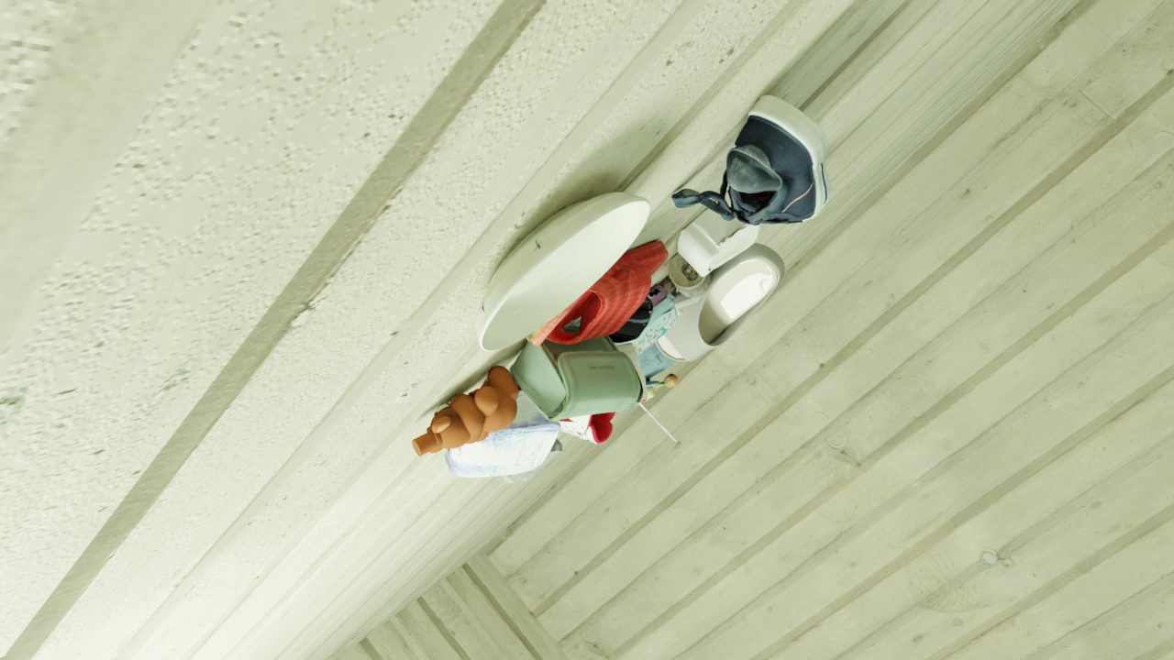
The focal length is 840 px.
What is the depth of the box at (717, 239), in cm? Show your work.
Edges: (699, 276), (758, 226)
Real size across the line of sight ≈ 10.1 cm
Apparent size = √((758 - 699)² + (276 - 226)²) = 77 px
Distance = focal length · real size / apparent size = 840 · 10.1 / 77 = 110.2 cm
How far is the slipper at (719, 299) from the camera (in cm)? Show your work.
Edges: (774, 251), (671, 357)
Real size across the line of sight ≈ 23.0 cm
Apparent size = √((774 - 671)² + (357 - 251)²) = 148 px
Distance = focal length · real size / apparent size = 840 · 23.0 / 148 = 130.5 cm
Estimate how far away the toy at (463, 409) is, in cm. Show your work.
Edges: (418, 455), (515, 380)
Real size across the line of sight ≈ 13.2 cm
Apparent size = √((515 - 418)² + (455 - 380)²) = 123 px
Distance = focal length · real size / apparent size = 840 · 13.2 / 123 = 90.1 cm
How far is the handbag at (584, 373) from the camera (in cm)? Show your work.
Edges: (517, 383), (638, 372)
Real size across the line of sight ≈ 13.7 cm
Apparent size = √((638 - 517)² + (383 - 372)²) = 121 px
Distance = focal length · real size / apparent size = 840 · 13.7 / 121 = 95.1 cm
